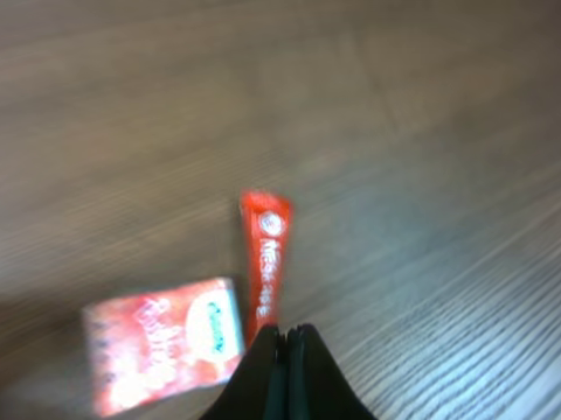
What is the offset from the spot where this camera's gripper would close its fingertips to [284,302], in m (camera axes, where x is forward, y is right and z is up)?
(0.150, 0.001, -0.026)

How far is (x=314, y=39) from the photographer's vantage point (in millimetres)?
300

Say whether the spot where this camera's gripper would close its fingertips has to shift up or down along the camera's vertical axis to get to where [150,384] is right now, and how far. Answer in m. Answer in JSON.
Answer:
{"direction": "down", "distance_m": 0.052}

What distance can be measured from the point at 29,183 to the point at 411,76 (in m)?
0.294

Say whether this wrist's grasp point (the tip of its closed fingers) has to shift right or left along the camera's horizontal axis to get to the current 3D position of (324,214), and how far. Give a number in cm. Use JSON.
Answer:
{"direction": "right", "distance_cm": 3.0}

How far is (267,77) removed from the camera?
0.915 feet

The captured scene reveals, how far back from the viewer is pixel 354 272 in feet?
0.868

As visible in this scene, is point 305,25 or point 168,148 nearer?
point 168,148

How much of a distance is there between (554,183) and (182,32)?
352 millimetres

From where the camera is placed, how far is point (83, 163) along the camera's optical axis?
228 millimetres

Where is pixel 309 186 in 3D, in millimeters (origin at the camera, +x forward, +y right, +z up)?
(269, 21, 17)

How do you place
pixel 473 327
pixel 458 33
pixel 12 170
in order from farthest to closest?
pixel 458 33 > pixel 473 327 > pixel 12 170

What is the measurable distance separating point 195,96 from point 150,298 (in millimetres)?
138

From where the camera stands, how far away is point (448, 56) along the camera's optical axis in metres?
0.341

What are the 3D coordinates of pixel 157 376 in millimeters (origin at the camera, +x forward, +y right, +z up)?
(189, -61, -83)

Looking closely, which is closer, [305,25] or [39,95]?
[39,95]

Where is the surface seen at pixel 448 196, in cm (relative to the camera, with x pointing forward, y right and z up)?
(30.5, 13.7, 1.1)

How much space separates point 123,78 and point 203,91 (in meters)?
0.051

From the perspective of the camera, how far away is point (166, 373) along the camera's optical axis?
0.190 metres

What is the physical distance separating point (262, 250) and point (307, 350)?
6.36 inches

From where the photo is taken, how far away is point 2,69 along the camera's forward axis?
0.742 feet

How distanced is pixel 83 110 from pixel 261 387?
0.746ft

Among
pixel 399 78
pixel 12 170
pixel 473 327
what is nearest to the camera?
pixel 12 170

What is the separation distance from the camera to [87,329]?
20.9cm

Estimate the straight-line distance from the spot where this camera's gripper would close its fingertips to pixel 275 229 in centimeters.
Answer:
14.5

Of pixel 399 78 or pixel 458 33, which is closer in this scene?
pixel 399 78

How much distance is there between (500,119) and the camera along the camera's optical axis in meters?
0.345
